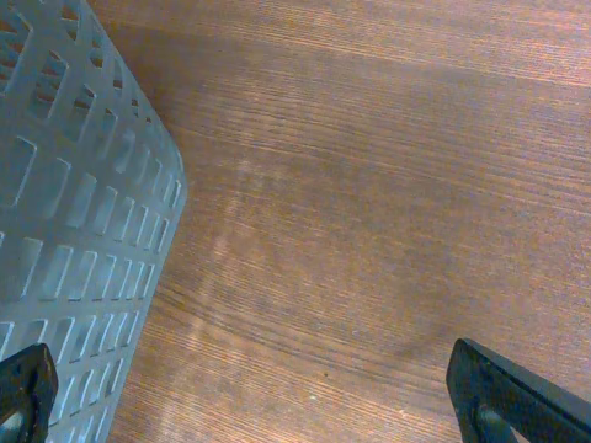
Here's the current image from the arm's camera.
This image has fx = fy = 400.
[request] Please find the distance between the grey slotted basket at x=22, y=174 and the gripper's fingertips. Give it in centimeters. Round it. Digits only.
[reply] 12
